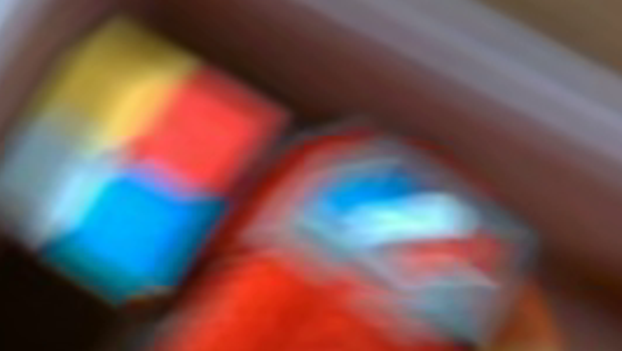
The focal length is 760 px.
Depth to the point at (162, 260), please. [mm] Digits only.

174

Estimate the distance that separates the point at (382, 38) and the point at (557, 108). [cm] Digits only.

3.5

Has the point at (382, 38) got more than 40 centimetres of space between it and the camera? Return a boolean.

False

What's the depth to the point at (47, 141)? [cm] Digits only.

17.7

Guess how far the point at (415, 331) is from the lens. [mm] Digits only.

156

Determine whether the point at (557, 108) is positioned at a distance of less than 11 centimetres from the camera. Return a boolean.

False

